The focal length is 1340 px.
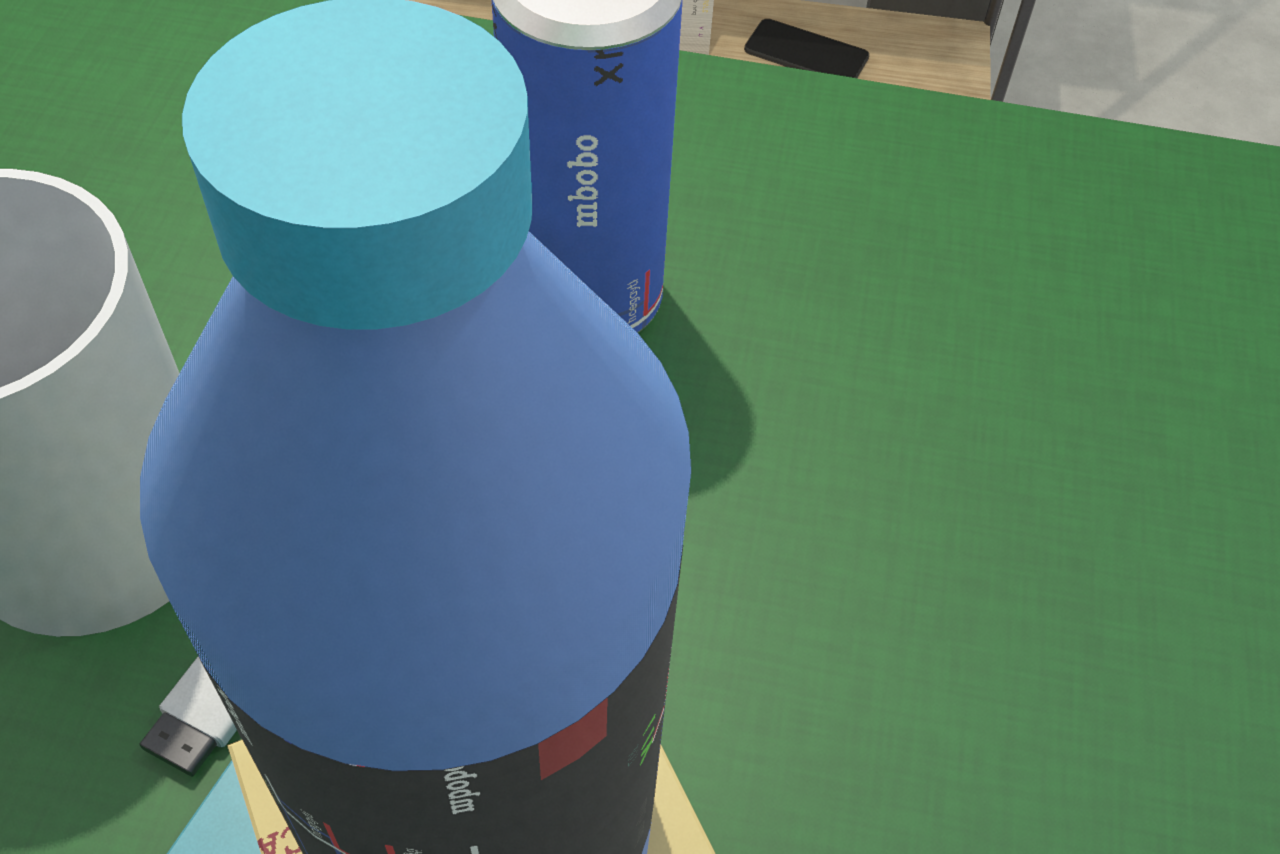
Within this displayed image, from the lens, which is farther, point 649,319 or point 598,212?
point 649,319

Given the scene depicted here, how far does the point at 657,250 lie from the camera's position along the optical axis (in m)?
0.44

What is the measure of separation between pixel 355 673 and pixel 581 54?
24.9 cm

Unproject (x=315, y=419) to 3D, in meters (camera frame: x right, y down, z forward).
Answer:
(-0.031, -0.001, 0.130)

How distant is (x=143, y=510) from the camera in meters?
0.15

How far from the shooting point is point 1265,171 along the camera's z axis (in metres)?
0.52

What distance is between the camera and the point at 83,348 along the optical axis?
316 mm

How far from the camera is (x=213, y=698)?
37.5cm

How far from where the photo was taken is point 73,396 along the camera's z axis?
32.1 centimetres

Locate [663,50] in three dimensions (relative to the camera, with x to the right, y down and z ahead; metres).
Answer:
(0.006, -0.103, 0.369)

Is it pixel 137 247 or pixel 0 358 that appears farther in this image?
pixel 137 247

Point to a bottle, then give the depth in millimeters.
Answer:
(414,457), 131 millimeters

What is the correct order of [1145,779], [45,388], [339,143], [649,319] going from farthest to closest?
[649,319]
[1145,779]
[45,388]
[339,143]

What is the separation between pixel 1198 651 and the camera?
0.40 metres

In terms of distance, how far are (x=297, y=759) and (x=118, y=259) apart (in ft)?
0.68

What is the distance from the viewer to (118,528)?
0.36 m

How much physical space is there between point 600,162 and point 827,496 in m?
0.13

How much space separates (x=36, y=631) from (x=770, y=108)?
32.8 cm
